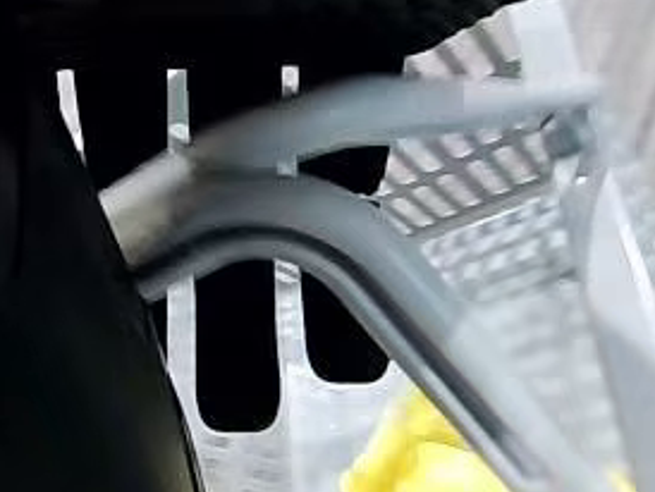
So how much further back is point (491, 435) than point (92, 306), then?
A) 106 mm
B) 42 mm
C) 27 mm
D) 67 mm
D)

